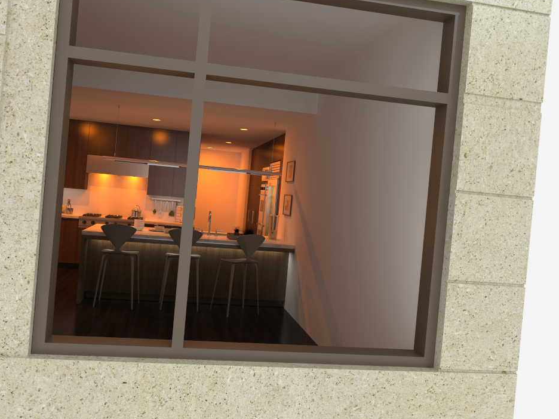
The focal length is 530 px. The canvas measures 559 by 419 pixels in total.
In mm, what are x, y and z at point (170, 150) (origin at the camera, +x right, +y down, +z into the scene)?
(-1986, -1072, 9614)

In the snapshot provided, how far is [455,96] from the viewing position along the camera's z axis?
3.20m

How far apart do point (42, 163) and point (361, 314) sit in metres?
2.84

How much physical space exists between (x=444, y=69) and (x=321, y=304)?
10.1ft

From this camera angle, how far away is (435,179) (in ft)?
10.7

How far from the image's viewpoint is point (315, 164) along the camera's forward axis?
251 inches

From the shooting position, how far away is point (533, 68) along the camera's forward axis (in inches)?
126

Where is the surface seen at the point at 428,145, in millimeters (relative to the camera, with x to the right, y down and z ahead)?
(994, -425, 3542)

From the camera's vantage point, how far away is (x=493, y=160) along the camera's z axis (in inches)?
125

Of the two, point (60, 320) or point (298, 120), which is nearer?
point (60, 320)

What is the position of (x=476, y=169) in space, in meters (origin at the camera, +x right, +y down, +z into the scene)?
(1.17, -0.24, 3.16)

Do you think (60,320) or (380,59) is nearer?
(380,59)

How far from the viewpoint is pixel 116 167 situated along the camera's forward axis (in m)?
9.44

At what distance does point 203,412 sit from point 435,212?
1780 mm

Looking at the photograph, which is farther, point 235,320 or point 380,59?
point 235,320

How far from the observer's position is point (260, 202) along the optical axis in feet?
33.9

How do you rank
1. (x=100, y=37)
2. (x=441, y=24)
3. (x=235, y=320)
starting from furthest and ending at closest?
1. (x=235, y=320)
2. (x=100, y=37)
3. (x=441, y=24)

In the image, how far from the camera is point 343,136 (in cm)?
538

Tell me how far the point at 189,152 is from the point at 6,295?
3.98 feet

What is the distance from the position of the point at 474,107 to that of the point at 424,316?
4.24ft

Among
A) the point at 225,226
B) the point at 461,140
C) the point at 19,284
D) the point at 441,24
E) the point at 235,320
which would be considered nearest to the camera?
the point at 19,284

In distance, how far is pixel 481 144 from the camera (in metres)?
3.16

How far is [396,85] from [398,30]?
17.8 inches
